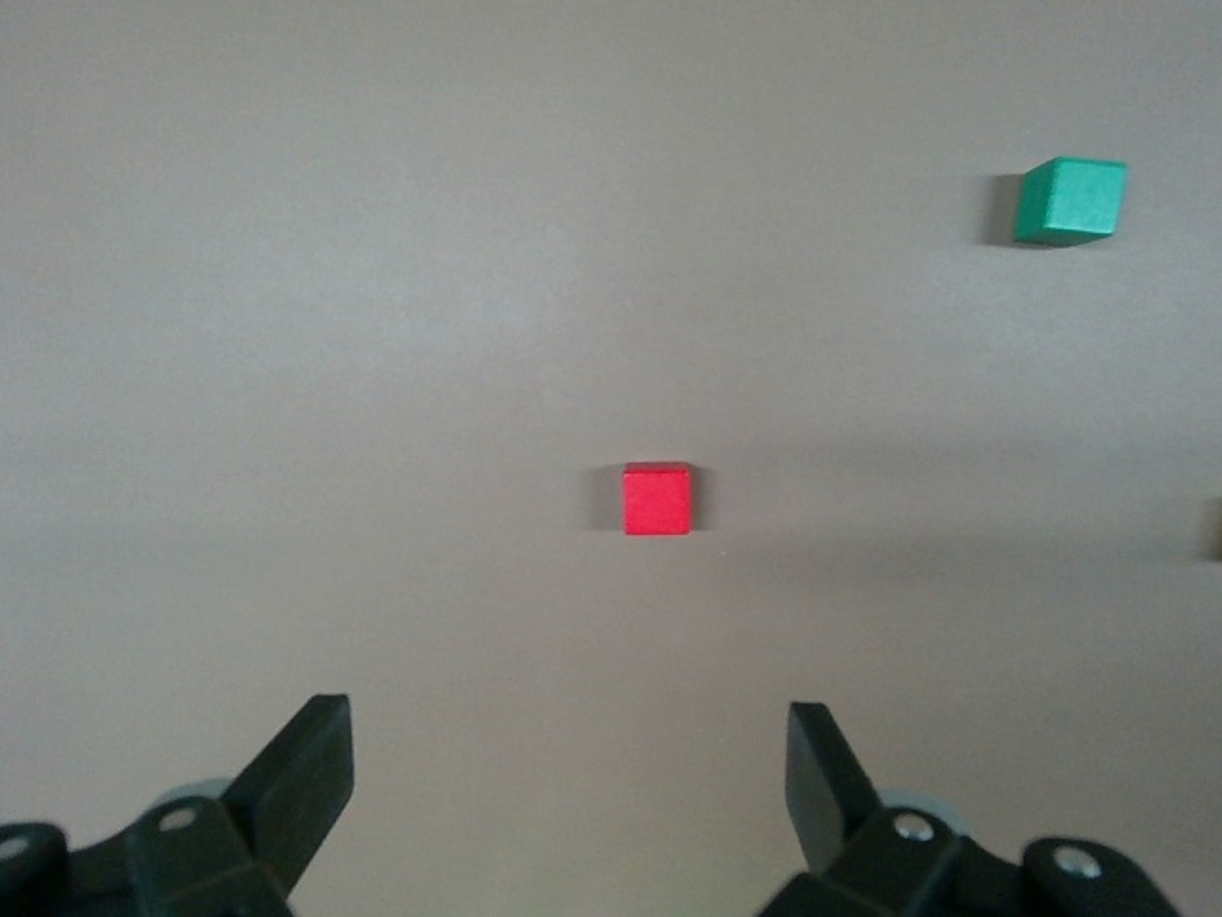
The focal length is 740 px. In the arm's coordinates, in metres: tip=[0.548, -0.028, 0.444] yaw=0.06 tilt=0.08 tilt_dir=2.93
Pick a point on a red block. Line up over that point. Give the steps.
Red block: pixel (655, 486)
Spot straight below the gripper: (642, 512)
Gap right in the image ≈ 0.010 m
Gap up in the image ≈ 0.020 m
Image right, in the arm's axes = (cos(yaw), sin(yaw)) = (cos(0.06), sin(0.06)) = (0.998, 0.060)
Image up, in the arm's axes = (-sin(yaw), cos(yaw)) = (-0.060, 0.998)
Move = gap right × image right + gap up × image up = 0.010 × (0.998, 0.060) + 0.020 × (-0.060, 0.998) = (0.009, 0.021) m
Goal = tip + move = (0.548, -0.028) + (0.009, 0.021) = (0.557, -0.007) m
Distance to move = √(0.009² + 0.021²) = 0.023 m
Lined up before the move (within 0.02 m)? 0.023 ≥ 0.02, so no
